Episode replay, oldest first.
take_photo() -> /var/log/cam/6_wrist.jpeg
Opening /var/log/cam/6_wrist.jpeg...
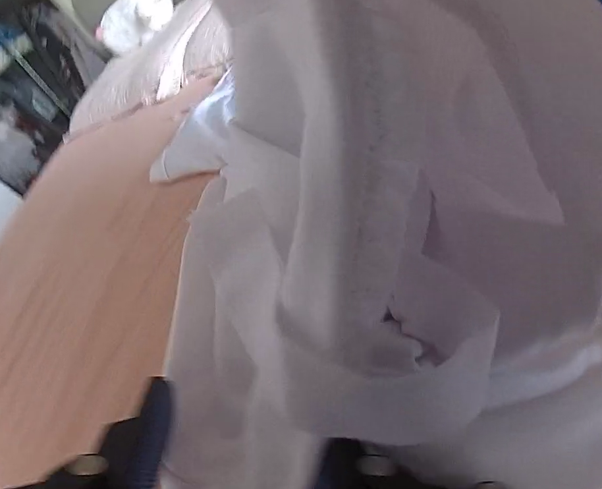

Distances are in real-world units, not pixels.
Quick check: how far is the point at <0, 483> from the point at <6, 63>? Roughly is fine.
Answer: 2.03 m
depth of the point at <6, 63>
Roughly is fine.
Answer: 1.46 m
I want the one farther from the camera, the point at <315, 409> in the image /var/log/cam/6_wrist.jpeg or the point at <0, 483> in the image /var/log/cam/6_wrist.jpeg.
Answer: The point at <0, 483> in the image /var/log/cam/6_wrist.jpeg
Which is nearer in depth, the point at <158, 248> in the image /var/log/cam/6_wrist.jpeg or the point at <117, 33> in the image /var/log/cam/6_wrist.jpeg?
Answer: The point at <158, 248> in the image /var/log/cam/6_wrist.jpeg
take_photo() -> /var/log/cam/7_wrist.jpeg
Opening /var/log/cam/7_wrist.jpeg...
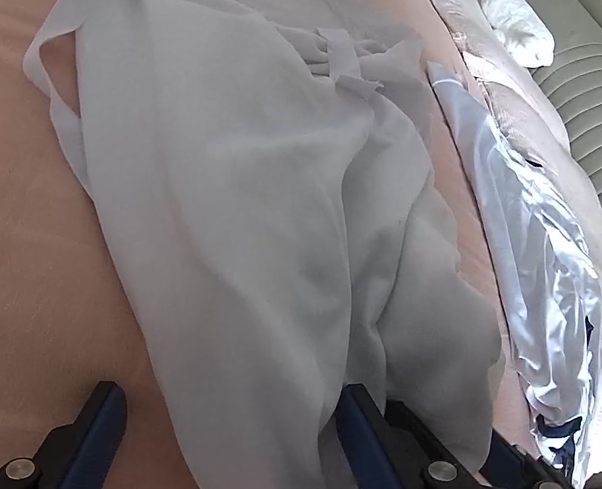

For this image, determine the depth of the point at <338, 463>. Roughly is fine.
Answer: 0.10 m
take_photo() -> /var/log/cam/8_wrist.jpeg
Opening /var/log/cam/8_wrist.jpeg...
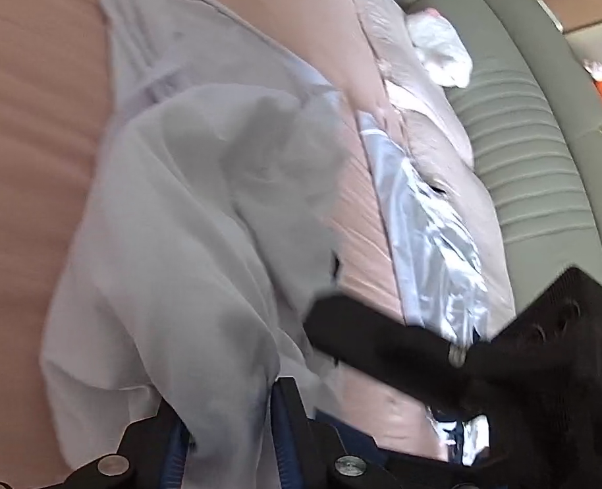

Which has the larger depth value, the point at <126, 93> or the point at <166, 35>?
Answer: The point at <166, 35>
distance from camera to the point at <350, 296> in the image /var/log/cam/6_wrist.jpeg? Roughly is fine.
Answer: 0.08 m
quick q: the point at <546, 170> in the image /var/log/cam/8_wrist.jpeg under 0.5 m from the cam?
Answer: No
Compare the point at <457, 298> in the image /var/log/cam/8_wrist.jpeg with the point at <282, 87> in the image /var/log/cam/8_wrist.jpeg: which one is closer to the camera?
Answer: The point at <282, 87> in the image /var/log/cam/8_wrist.jpeg
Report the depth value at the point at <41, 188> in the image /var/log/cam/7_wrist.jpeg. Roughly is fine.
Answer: 0.11 m
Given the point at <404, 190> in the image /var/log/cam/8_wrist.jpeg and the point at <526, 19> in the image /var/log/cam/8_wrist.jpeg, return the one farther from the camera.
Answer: The point at <526, 19> in the image /var/log/cam/8_wrist.jpeg
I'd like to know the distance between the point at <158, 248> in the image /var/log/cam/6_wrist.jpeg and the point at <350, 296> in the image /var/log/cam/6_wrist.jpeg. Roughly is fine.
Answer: 0.31 m
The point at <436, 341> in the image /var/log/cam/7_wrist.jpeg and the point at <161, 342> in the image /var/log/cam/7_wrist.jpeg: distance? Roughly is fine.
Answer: 0.08 m
